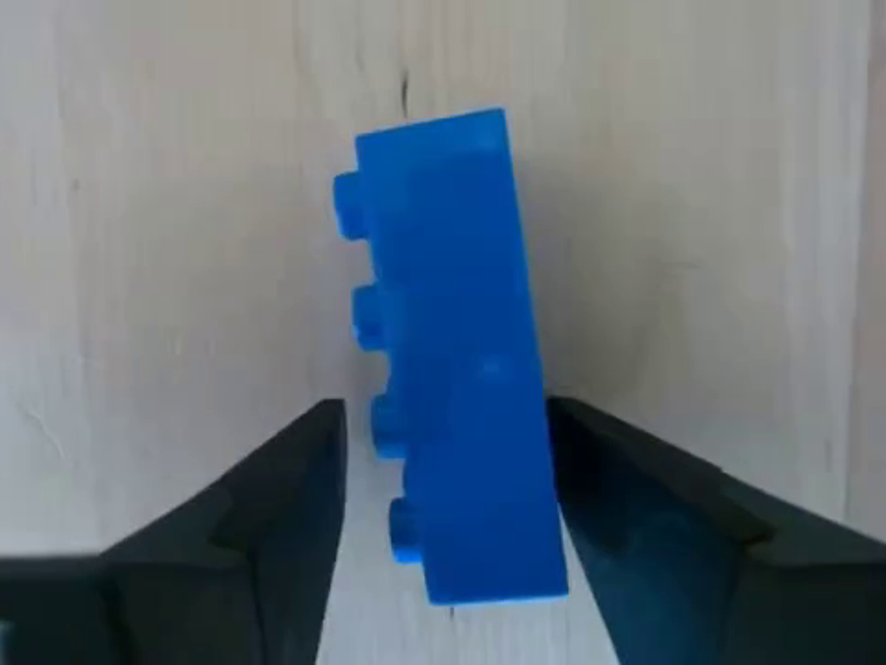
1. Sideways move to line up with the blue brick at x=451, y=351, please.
0.3 cm left
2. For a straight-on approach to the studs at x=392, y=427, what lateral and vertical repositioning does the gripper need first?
1.1 cm left, then 1.7 cm up
